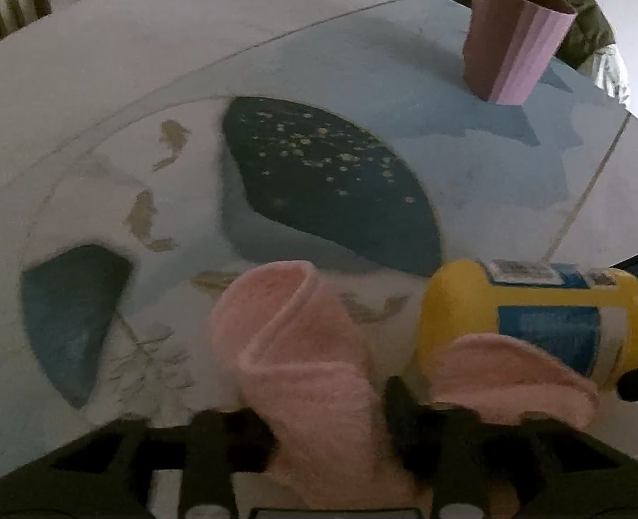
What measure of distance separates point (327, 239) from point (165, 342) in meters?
0.102

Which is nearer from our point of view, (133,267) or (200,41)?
(133,267)

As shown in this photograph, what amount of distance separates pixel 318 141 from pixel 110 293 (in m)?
0.163

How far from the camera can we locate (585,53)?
1.717ft

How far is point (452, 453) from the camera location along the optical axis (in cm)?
7.9

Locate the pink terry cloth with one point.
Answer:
(305, 357)

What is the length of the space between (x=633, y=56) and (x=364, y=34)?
69.56 inches

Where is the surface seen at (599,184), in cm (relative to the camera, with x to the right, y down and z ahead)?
(22.4, -6.4, 29.4)

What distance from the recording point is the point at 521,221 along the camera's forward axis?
0.260m

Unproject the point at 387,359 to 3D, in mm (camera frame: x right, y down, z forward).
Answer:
(33, 47, 201)

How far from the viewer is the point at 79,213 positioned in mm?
238

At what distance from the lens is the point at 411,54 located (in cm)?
37.0

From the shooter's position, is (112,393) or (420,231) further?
(420,231)

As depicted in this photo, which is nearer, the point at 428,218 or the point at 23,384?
the point at 23,384

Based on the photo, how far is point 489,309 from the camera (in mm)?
148

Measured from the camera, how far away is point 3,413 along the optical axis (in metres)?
0.166

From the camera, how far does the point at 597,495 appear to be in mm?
52

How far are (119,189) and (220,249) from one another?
0.084 meters
